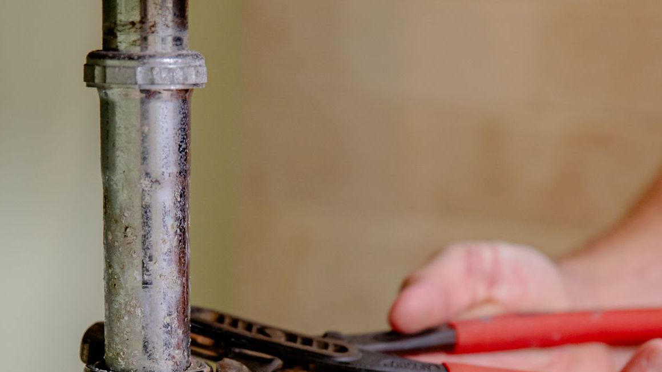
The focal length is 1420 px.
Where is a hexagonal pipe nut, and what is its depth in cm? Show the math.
Pixel: (145, 71)
Edge pixels: (83, 69), (206, 71)
Size in the image = sqrt((206 - 83)^2 + (71 - 69)^2) = 123 px
Actual size: about 4.3 cm
Depth = focal length * actual size / size in the image = 1420 * 4.3 / 123 = 49.6 cm
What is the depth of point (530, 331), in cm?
74.2
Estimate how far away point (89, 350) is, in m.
0.56
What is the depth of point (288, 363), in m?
0.65
